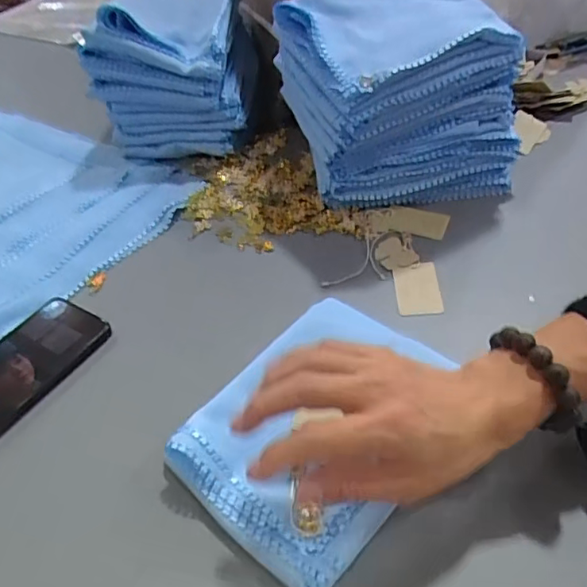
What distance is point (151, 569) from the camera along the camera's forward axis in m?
0.402

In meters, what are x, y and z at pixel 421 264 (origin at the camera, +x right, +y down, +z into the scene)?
(0.122, -0.028, 0.547)

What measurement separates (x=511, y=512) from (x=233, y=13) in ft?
1.976

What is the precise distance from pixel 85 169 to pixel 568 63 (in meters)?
0.691

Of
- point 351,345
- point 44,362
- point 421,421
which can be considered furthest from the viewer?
point 44,362

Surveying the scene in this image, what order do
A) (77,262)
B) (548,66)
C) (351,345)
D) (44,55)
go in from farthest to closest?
(44,55), (548,66), (77,262), (351,345)

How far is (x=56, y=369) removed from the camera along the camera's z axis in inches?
19.65

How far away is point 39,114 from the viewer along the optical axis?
1054 millimetres

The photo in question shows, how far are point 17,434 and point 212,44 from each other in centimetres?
43.2

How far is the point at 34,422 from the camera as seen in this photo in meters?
0.463

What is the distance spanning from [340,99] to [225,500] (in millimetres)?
334

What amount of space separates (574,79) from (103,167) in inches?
25.66

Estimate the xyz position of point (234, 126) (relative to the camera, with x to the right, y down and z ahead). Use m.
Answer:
(-0.069, -0.198, 0.688)

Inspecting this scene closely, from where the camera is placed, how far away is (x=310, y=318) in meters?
0.492

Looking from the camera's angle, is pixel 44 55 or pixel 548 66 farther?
pixel 44 55

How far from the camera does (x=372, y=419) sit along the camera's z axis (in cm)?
31.6

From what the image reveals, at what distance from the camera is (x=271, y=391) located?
0.341m

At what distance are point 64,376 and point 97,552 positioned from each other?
151 mm

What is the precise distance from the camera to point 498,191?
0.623 metres

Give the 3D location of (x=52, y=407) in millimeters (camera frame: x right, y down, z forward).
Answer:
(-190, 90, 473)

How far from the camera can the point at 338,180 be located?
1.879ft

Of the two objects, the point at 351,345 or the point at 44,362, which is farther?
the point at 44,362

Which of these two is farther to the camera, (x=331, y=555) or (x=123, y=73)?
(x=123, y=73)
